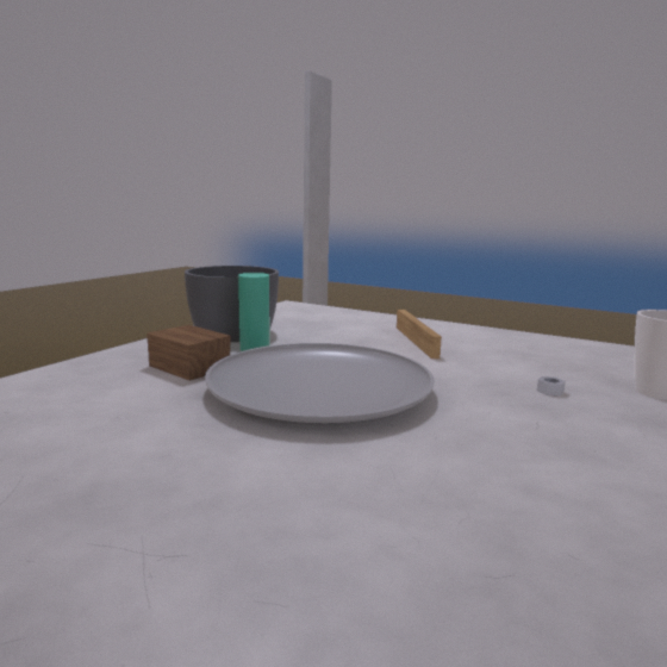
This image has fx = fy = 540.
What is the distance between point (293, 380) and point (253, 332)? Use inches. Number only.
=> 4.1
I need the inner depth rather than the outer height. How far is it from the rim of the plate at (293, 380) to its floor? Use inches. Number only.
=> 0.4
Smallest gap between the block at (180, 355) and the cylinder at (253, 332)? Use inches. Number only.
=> 1.7
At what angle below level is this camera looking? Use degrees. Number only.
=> 14
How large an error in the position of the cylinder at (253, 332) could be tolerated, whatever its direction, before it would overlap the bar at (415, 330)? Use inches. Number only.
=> 6.2
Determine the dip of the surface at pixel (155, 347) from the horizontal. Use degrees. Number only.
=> 90
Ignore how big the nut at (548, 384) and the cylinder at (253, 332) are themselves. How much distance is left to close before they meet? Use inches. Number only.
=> 10.2
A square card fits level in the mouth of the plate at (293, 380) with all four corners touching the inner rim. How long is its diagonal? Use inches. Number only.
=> 7.0
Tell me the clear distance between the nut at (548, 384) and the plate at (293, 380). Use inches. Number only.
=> 3.6
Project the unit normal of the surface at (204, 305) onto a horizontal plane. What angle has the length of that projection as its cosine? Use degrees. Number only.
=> 7
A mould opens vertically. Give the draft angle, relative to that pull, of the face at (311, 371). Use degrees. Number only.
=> 90
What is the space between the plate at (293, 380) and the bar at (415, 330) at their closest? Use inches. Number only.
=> 2.0
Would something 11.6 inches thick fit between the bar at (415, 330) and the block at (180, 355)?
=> No
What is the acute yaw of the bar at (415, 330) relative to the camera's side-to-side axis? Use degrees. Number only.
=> 81
